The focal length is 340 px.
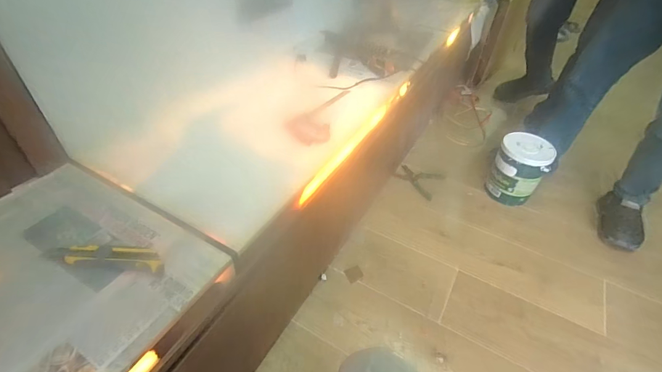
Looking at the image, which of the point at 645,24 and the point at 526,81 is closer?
the point at 645,24

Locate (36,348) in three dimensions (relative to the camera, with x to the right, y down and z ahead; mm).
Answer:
(-358, 198, 418)

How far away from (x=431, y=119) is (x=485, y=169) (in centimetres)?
34.5

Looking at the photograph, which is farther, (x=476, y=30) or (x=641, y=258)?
(x=476, y=30)

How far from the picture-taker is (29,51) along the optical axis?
58.8 cm

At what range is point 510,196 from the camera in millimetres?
1293

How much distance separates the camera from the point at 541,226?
1.216 m

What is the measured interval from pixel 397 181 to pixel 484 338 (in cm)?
63.8

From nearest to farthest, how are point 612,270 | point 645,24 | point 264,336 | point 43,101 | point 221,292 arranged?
point 221,292 < point 43,101 < point 264,336 < point 645,24 < point 612,270

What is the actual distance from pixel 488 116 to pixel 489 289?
1062 millimetres

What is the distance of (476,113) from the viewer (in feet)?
5.734

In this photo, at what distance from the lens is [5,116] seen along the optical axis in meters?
0.574

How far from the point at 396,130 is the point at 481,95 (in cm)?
106.4

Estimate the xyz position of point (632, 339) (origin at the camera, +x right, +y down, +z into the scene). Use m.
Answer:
(0.820, 0.419, 0.944)

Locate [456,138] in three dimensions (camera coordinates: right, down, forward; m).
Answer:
(0.606, -0.228, 1.669)

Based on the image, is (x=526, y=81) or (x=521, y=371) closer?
(x=521, y=371)

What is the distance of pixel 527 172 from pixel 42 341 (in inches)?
51.34

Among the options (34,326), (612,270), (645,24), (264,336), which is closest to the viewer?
(34,326)

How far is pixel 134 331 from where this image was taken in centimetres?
43.3

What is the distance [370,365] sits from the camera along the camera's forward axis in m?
0.392

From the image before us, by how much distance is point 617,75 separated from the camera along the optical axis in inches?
43.45

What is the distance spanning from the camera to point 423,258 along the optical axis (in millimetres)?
1112

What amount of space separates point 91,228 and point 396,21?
1.154 m
